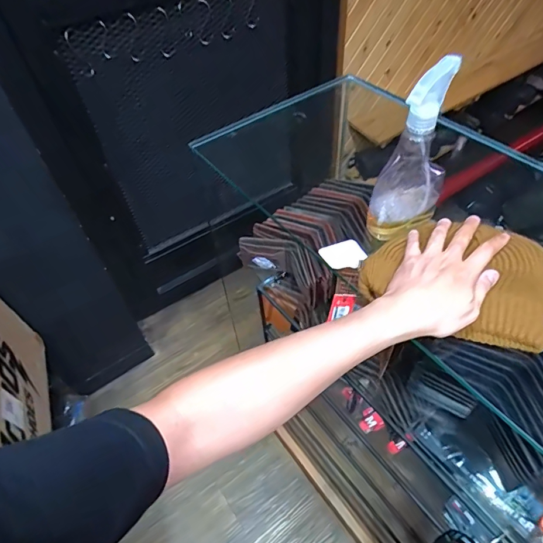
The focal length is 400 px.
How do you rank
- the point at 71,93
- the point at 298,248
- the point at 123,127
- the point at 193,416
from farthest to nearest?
the point at 123,127 > the point at 71,93 > the point at 298,248 > the point at 193,416

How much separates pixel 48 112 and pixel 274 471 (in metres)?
1.378

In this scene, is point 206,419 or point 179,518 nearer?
point 206,419

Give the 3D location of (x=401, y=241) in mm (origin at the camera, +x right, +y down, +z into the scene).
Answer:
(163, -37, 506)

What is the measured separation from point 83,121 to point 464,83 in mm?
1812

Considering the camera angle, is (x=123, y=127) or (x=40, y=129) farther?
(x=123, y=127)

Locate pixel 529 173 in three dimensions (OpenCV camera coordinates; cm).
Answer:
(130.0, -49.3, 203.0)

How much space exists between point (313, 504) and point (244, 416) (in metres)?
1.214

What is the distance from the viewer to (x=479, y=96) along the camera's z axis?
6.708 ft

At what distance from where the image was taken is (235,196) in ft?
5.677

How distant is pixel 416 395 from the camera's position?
0.753 meters

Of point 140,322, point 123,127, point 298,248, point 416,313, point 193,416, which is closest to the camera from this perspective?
point 193,416

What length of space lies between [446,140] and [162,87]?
141.2 centimetres

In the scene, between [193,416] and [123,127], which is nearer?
[193,416]

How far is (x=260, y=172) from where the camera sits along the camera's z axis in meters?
1.684

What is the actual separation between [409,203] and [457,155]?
182.0 cm

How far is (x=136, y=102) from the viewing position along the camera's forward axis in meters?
1.292

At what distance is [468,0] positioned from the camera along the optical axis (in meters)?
1.690

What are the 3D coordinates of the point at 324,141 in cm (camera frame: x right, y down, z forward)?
(21.7, -53.2, 165.6)

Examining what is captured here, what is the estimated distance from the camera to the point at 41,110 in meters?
1.117

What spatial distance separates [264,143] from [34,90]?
799mm

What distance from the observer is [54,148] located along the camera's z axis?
49.29 inches

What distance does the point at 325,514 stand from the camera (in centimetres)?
135.7
